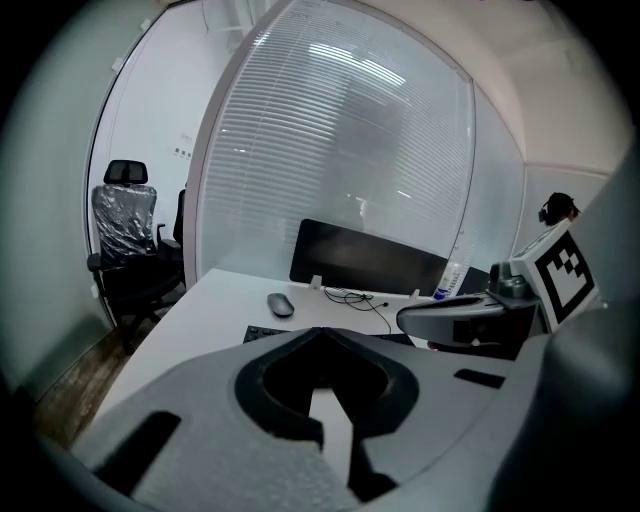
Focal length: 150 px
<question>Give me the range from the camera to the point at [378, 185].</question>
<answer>The point at [378, 185] sits about 54.5cm away.</answer>
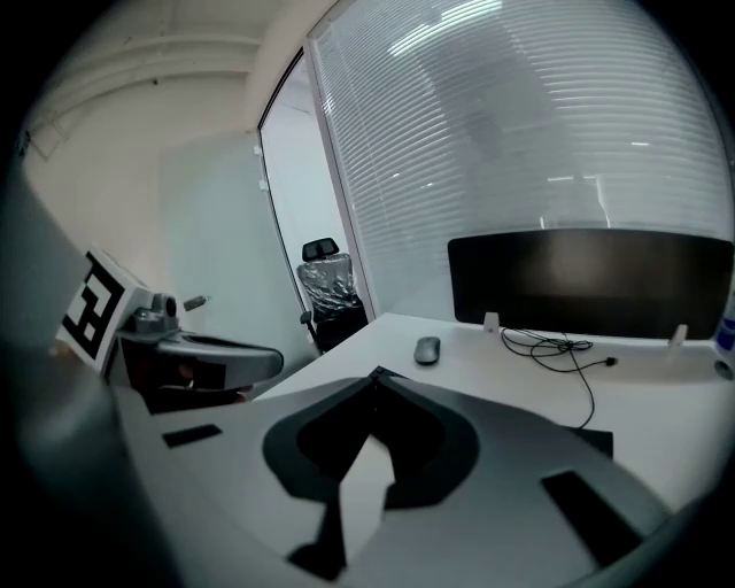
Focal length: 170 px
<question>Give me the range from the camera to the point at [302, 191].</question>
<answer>The point at [302, 191] sits about 150.6cm away.</answer>
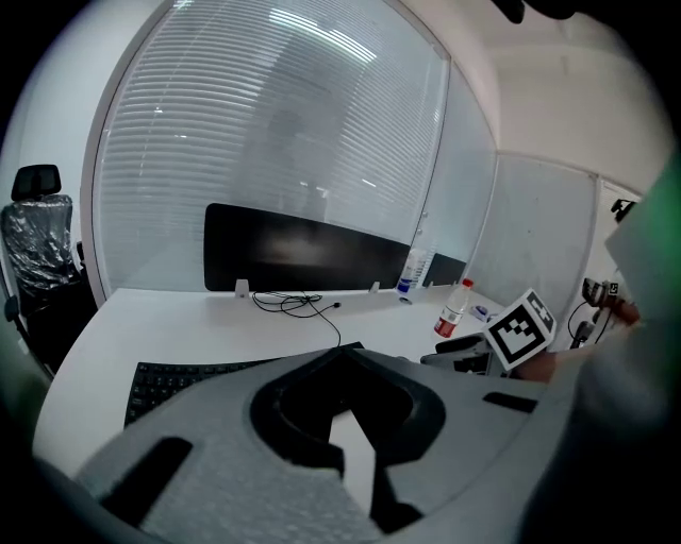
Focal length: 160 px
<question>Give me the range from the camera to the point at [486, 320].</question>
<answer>The point at [486, 320] sits about 71.9cm away.</answer>
